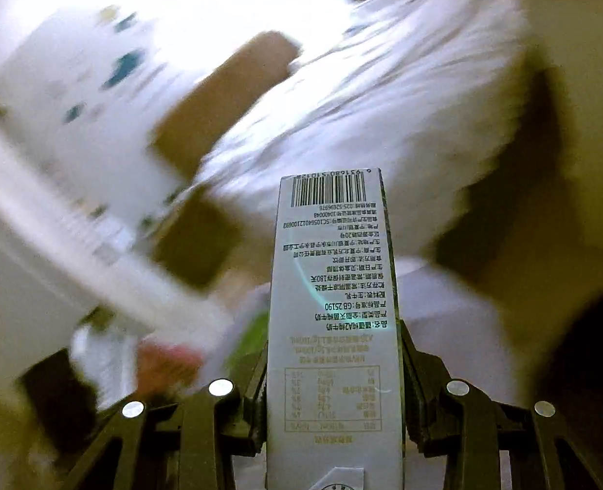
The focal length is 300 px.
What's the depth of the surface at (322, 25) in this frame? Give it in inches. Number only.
80
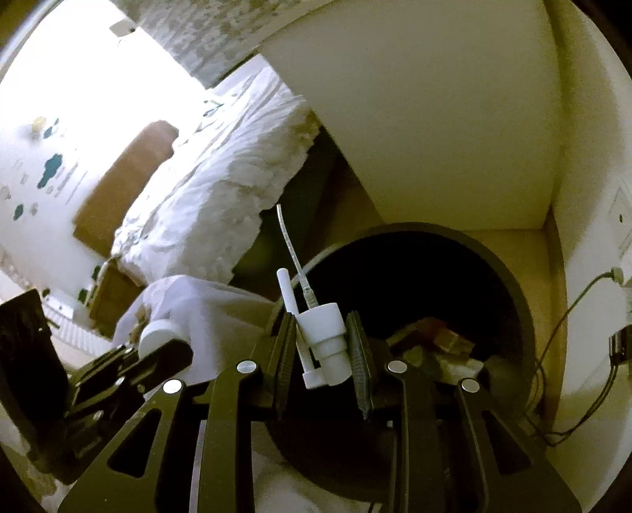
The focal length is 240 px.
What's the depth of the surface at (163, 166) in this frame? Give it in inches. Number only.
74
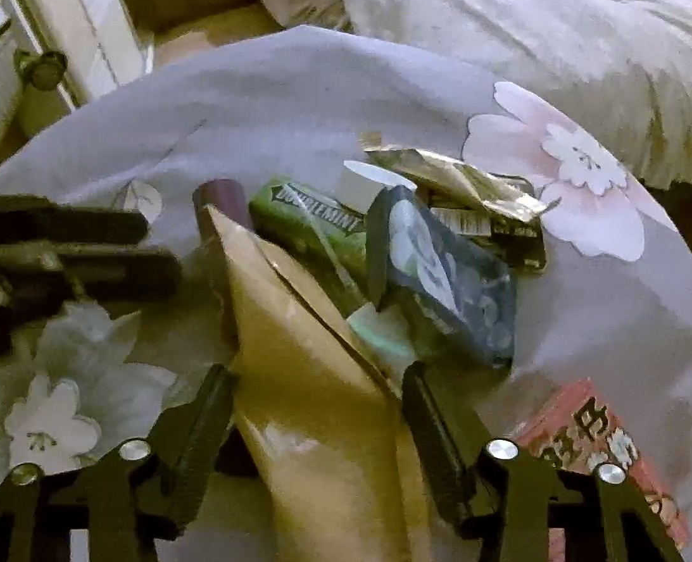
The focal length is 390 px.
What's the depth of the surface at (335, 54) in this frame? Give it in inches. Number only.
10
